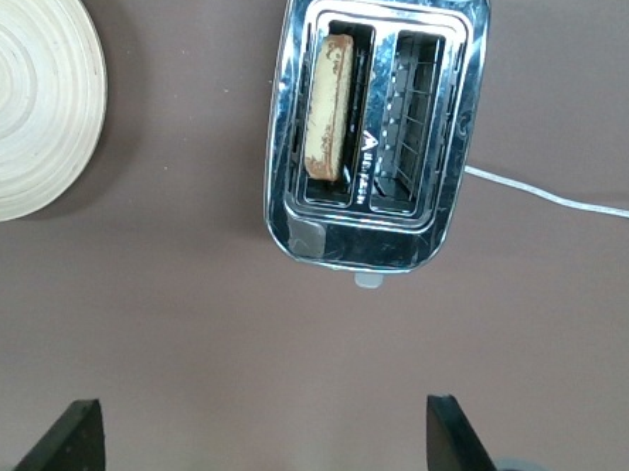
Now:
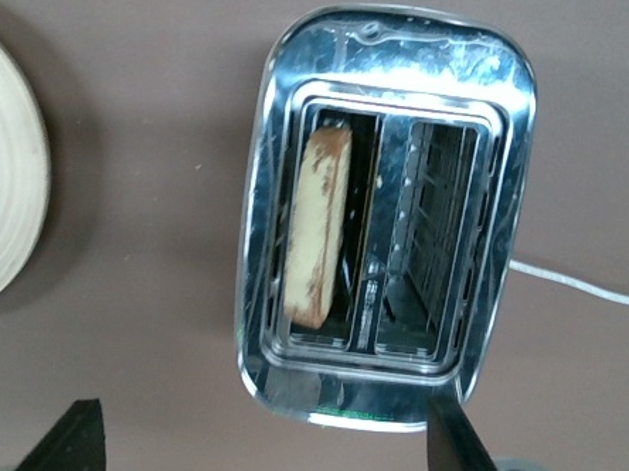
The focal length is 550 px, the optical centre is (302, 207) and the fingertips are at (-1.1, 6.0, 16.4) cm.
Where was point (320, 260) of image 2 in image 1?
[331, 120]
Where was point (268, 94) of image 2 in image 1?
[292, 8]
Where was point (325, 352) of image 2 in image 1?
[332, 209]
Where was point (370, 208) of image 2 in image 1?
[367, 97]
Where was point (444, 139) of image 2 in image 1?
[426, 59]
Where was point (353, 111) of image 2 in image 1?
[355, 22]
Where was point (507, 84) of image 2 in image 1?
[468, 1]
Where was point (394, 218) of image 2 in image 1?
[384, 104]
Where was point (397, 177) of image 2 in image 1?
[387, 72]
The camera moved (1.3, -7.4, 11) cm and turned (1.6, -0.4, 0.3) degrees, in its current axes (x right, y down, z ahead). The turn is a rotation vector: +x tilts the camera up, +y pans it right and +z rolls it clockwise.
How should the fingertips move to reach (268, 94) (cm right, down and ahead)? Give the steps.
In image 1: (292, 8)
Lens distortion: small
Without the rotation = (292, 8) rotated by (-1.6, 0.4, -0.3) degrees = (295, 25)
Disparity in y = 25 - 94 = -69 px
Pixels from centre = 25 - 207 = -182 px
Depth = (focal length · move down - pixels from centre · move ahead) / disparity = (550 · (-7.4) - (-182) · 11) / (-69) = (-4070 - (-2002)) / (-69) = -2068 / (-69) = 30.0 cm
Right of the camera = (x - centre x) · depth / focal length = (268 - 302) · 30.0 / 550 = -1.9 cm
Down from the camera = (y - centre y) · depth / focal length = (94 - 207) · 30.0 / 550 = -6.2 cm
From the fingertips = (right, down, depth) - fingertips = (-1.9, -6.2, 30.0) - (-1.1, 6.0, 16.4) = (-0.8, -12.2, 13.6) cm
Would the fingertips close on that exact spot? no
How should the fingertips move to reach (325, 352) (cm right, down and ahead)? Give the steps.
In image 1: (332, 209)
Lens distortion: small
Without the rotation = (332, 209) rotated by (-1.6, 0.4, -0.3) degrees = (336, 224)
Disparity in y = 224 - 352 = -128 px
Pixels from centre = 224 - 207 = 17 px
Depth = (focal length · move down - pixels from centre · move ahead) / disparity = (550 · (-7.4) - 17 · 11) / (-128) = (-4070 - 187) / (-128) = -4257 / (-128) = 33.3 cm
Right of the camera = (x - centre x) · depth / focal length = (325 - 302) · 33.3 / 550 = 1.4 cm
Down from the camera = (y - centre y) · depth / focal length = (352 - 207) · 33.3 / 550 = 8.8 cm
From the fingertips = (right, down, depth) - fingertips = (1.4, 8.8, 33.3) - (-1.1, 6.0, 16.4) = (2.5, 2.8, 16.9) cm
Would the fingertips close on that exact spot? no
